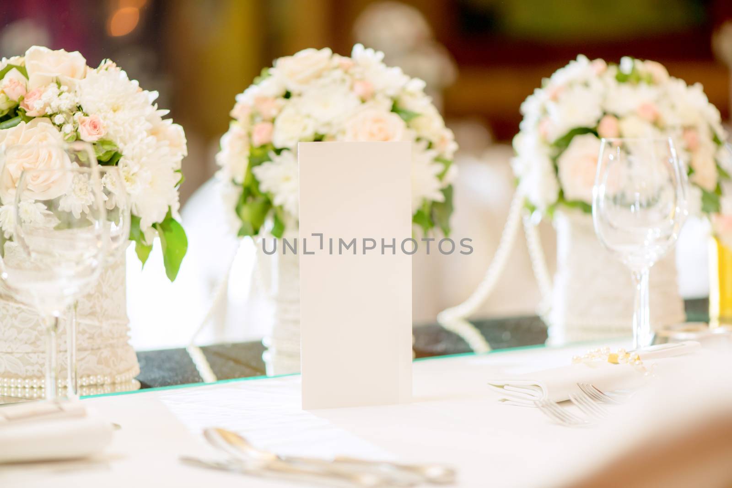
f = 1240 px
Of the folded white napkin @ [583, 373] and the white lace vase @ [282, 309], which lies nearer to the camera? the folded white napkin
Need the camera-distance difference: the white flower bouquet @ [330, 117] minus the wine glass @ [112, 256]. about 31.2cm
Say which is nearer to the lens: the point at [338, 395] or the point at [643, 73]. the point at [338, 395]
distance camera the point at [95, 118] about 109.3cm
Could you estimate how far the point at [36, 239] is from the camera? about 93.8cm
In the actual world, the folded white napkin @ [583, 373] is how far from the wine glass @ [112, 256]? about 40.2cm
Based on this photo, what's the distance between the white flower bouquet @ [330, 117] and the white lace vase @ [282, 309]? about 21.2cm
